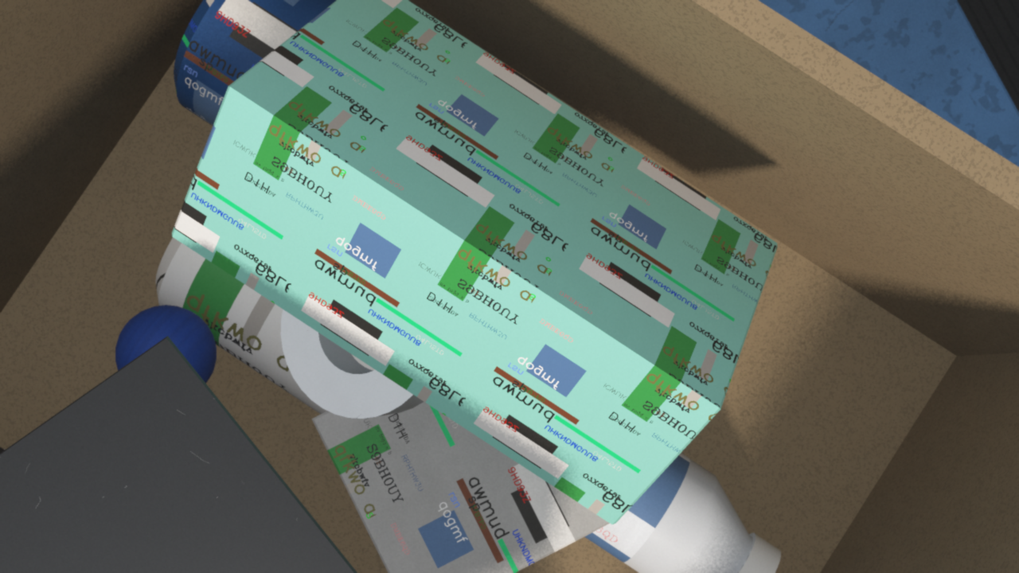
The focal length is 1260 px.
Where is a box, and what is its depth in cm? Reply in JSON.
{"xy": [479, 246], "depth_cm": 36.4}
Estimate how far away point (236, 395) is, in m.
0.58
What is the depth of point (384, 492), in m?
0.47
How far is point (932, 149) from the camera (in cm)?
36.7
